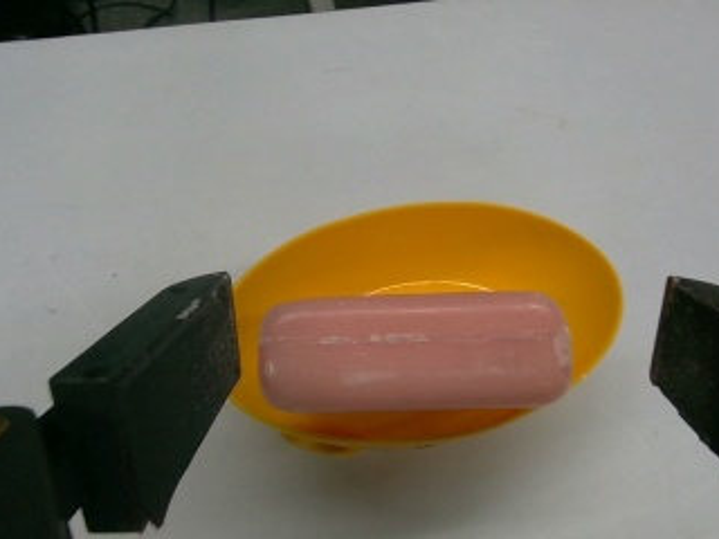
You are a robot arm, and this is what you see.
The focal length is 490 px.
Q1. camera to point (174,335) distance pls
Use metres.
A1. Approximately 0.074 metres

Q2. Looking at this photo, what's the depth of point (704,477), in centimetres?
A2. Approximately 17.2 centimetres

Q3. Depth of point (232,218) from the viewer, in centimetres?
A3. Approximately 23.0 centimetres

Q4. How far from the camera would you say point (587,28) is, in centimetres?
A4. Approximately 30.9 centimetres

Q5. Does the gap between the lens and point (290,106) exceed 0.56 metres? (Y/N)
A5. N

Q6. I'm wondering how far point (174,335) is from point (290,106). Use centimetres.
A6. Approximately 21.7 centimetres

